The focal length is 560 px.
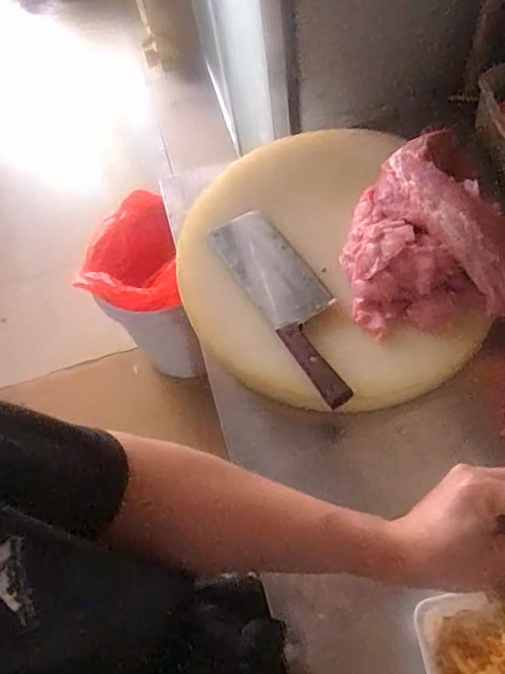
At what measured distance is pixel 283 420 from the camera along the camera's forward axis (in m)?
0.676

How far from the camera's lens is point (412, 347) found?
63.0 centimetres

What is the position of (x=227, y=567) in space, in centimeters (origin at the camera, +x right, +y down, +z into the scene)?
(-1.6, 16.0, 40.3)

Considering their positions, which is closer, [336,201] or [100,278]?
[336,201]

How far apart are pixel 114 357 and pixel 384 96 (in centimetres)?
102.1

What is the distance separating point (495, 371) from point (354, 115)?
51.7cm

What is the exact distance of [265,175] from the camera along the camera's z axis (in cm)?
80.4

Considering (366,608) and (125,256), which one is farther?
(125,256)

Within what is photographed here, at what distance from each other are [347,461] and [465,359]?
0.589 feet

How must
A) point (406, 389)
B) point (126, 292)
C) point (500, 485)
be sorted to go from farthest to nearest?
point (126, 292), point (406, 389), point (500, 485)

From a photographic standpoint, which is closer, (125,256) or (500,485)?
(500,485)

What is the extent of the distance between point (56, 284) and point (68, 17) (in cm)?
112.9

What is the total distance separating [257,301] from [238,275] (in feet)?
0.146

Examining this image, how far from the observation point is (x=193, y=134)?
2.137 m

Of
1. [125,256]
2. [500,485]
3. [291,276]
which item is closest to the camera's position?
[500,485]

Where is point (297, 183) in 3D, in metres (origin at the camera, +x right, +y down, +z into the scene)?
(0.066, -0.225, 0.812)

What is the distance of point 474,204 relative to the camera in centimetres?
62.2

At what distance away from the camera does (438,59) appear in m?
0.844

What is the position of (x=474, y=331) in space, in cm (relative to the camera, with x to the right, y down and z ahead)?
(25.8, -0.7, 64.1)

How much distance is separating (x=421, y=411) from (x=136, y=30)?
6.312ft

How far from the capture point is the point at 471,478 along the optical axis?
39.5 centimetres

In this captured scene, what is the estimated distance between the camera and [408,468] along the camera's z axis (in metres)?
0.634

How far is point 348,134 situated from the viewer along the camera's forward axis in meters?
0.790
